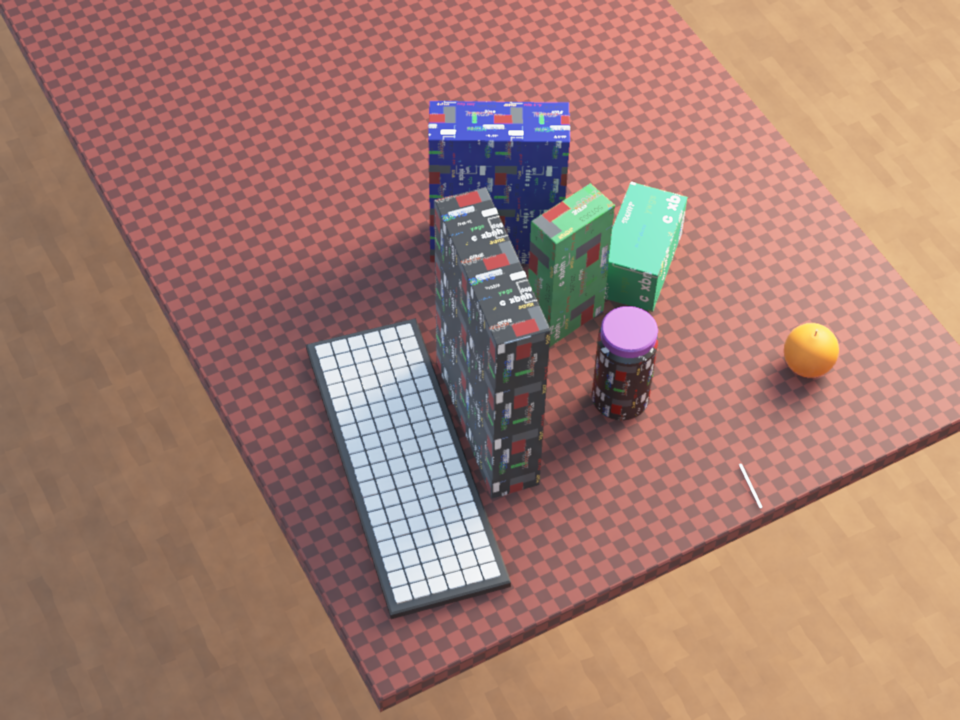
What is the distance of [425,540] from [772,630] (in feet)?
3.224

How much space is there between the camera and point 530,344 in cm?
174.4

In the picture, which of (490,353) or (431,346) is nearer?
(490,353)

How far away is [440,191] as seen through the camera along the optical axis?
2.039 meters

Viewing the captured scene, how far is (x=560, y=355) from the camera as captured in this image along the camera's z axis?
2068mm

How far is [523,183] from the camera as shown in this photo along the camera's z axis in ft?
6.649

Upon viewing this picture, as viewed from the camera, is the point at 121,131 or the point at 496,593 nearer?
the point at 496,593

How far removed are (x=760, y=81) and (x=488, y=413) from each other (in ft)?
5.643

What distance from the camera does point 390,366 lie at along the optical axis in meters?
2.039

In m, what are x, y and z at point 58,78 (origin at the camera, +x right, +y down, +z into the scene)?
(-0.537, -0.359, 2.311)

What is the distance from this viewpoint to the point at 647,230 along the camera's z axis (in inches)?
82.14

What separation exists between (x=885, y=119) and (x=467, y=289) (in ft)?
5.780

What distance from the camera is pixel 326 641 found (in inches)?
106.56

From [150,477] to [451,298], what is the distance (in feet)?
3.719

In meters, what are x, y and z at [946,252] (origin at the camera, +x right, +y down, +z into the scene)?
(0.811, -0.187, 3.154)

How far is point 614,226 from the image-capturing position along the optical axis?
6.854 feet

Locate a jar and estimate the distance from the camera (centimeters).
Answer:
[624, 363], 192.2 centimeters

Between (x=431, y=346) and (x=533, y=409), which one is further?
(x=431, y=346)
